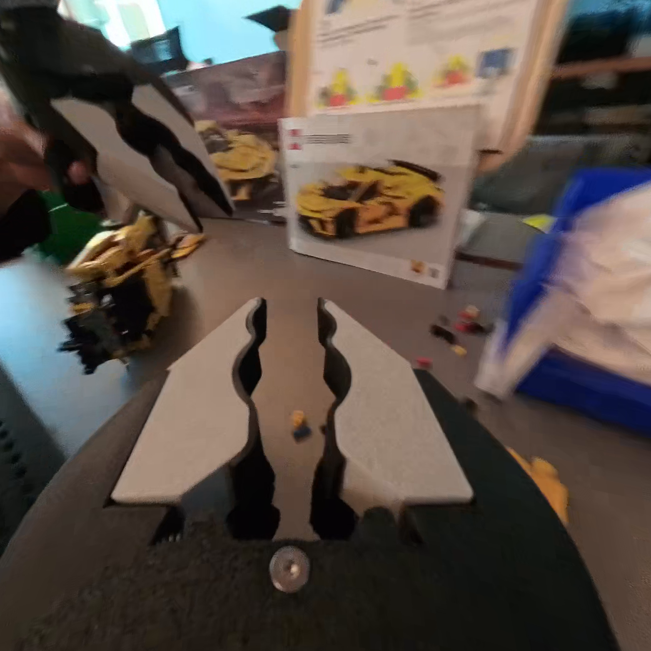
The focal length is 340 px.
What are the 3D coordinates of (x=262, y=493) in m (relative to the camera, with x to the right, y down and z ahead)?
(-0.050, 0.131, 0.252)

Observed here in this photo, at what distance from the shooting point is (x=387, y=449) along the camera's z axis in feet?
0.238

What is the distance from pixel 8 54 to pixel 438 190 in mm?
386

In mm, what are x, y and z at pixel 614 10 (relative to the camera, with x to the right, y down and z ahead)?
(2096, -2298, 2749)

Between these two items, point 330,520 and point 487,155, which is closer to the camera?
point 330,520

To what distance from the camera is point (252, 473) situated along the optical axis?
2.79 inches

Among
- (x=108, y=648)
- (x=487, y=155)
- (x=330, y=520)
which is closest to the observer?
(x=108, y=648)

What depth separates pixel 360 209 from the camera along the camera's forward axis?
475 mm

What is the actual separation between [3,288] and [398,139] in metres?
0.749

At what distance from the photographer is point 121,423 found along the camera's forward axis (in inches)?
2.88

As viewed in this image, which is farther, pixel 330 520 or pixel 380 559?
pixel 330 520

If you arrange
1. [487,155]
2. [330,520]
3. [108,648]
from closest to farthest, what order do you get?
[108,648]
[330,520]
[487,155]

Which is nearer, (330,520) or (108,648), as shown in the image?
(108,648)

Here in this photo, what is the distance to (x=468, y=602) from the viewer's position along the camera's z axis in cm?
4.7

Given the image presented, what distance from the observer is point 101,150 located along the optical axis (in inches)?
7.11

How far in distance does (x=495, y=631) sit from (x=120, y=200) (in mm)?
256

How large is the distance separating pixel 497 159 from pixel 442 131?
0.226ft

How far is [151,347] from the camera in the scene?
41.1cm

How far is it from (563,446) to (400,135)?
35.7 centimetres

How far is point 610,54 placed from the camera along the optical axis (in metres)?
1.352

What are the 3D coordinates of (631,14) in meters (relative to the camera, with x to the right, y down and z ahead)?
(2.117, -2.165, 2.635)

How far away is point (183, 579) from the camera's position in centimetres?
4.5
